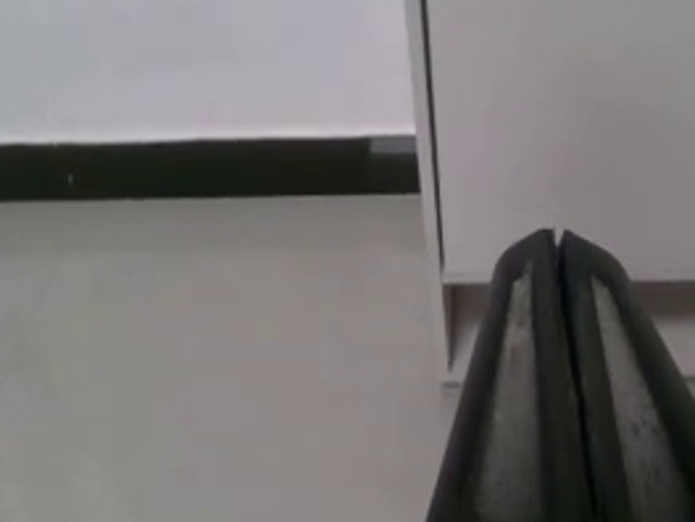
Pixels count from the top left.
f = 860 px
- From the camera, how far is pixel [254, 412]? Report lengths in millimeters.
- 652 mm.
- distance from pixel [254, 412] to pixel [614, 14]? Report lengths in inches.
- 15 in.
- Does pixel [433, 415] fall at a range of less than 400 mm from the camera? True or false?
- False.
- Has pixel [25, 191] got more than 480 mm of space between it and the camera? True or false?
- True.
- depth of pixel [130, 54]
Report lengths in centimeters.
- 73 cm.
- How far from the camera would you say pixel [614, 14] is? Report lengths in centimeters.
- 41 cm.
